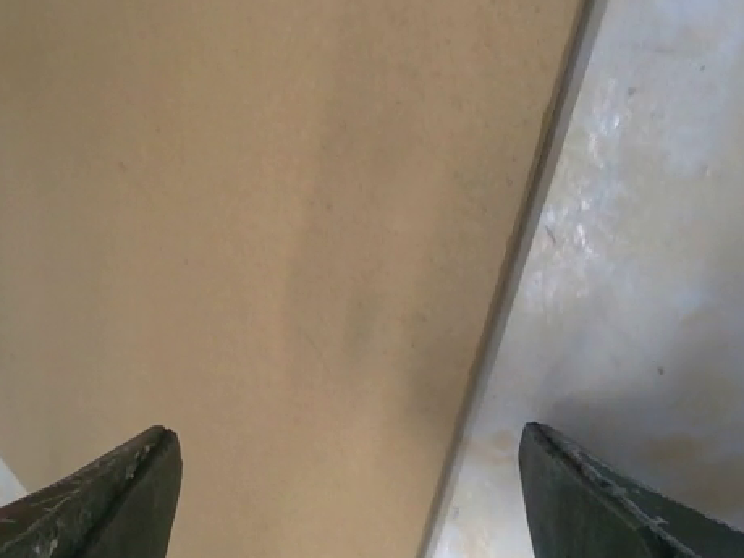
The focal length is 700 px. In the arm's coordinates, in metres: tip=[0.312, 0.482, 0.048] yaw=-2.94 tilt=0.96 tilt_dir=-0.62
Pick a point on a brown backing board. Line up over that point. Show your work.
Brown backing board: at (251, 117)
Going straight down, the gripper lands at: (426, 410)
Gap right in the image ≈ -0.059 m
Gap up in the image ≈ 0.069 m
Image right, in the arm's axes = (cos(yaw), sin(yaw)) = (cos(-2.94), sin(-2.94)) = (-0.980, -0.200)
Image up, in the arm's axes = (-sin(yaw), cos(yaw)) = (0.200, -0.980)
Move = gap right × image right + gap up × image up = -0.059 × (-0.980, -0.200) + 0.069 × (0.200, -0.980) = (0.072, -0.056) m
New position = tip + move = (0.312, 0.482) + (0.072, -0.056) = (0.384, 0.426) m
Length of the move = √(0.072² + (-0.056)²) = 0.091 m
Lined up before moving (within 0.02 m)? 0.091 ≥ 0.02, so no
